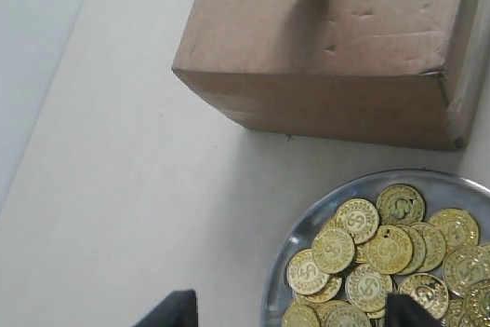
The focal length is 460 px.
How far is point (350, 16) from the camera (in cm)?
27.4
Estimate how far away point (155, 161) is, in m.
0.49
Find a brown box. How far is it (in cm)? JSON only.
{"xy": [388, 72], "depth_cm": 25.0}
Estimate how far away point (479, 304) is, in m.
0.29
